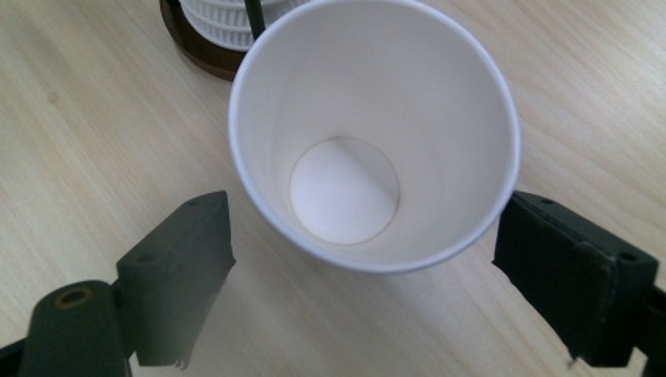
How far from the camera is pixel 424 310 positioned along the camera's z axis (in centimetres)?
16.8

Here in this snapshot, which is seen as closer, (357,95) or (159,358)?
(159,358)

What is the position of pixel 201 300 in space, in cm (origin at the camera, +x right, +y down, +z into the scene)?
(-3.0, 2.6, 7.7)

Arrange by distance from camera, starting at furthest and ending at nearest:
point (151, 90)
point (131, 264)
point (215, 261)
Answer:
point (151, 90) → point (215, 261) → point (131, 264)

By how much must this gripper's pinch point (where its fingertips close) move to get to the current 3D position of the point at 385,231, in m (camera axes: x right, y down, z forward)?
(0.017, 0.014, 0.050)

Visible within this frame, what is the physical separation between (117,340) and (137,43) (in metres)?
0.19

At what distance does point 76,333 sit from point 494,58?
22.6cm

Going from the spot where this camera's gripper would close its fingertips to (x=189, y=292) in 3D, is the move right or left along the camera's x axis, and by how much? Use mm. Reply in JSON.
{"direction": "left", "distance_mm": 39}

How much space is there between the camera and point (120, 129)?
178 millimetres

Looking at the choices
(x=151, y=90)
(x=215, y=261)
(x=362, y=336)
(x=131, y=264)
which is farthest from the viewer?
(x=151, y=90)

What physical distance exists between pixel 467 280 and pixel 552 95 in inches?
4.82

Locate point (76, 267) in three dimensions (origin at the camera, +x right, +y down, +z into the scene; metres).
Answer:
(-0.122, 0.038, 0.161)

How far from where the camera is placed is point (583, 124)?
198 millimetres

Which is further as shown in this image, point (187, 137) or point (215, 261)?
point (187, 137)

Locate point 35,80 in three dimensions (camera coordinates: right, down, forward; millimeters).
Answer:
(-159, -57, 181)

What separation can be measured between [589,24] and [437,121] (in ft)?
0.61

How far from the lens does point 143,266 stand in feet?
0.21

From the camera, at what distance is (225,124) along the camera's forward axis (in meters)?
0.18

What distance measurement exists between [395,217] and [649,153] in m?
0.16

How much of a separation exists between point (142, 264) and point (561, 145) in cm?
21.5

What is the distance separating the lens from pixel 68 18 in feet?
0.63

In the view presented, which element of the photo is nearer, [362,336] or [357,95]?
[357,95]

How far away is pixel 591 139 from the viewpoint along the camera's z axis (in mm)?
196

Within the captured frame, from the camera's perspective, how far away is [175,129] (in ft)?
0.59

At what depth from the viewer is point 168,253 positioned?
67 mm

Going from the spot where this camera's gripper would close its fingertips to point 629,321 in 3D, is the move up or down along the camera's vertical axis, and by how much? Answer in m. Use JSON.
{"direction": "down", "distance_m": 0.019}

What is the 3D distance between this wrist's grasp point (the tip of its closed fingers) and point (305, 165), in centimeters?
6.7
